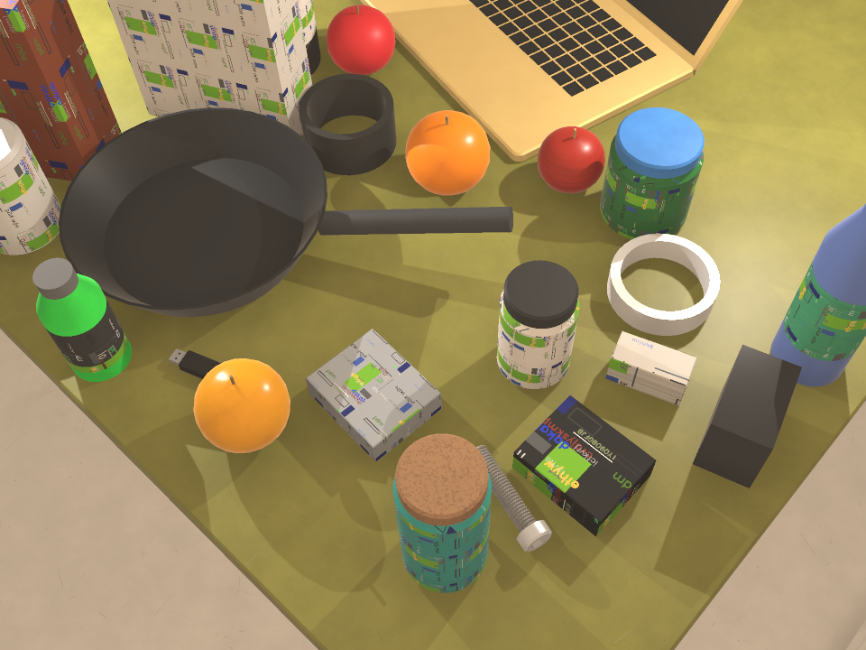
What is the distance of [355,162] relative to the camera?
2.972 ft

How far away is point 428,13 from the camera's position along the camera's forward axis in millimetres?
1037

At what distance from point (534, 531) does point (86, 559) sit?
96.9 cm

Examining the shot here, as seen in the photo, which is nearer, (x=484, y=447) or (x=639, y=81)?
(x=484, y=447)

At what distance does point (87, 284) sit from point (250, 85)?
26.5 centimetres

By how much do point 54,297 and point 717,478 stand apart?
526 millimetres

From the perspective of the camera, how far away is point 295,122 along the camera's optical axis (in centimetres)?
92.5

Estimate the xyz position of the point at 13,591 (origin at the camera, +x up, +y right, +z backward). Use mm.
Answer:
(-395, -622, -1395)

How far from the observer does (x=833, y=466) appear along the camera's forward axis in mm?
1474

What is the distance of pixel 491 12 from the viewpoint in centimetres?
103.4

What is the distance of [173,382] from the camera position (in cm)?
79.3

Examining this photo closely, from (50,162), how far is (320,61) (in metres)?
0.298

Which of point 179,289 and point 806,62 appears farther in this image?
point 806,62

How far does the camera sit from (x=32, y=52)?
78.8 cm

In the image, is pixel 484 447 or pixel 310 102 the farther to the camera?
pixel 310 102

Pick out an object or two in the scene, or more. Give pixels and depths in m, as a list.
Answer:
- pan (216,212): 0.892 m
- bottle (80,321): 0.729 m

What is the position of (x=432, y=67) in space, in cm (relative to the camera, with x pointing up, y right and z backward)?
(27.0, 0.0, -98.8)

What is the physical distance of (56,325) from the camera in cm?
72.7
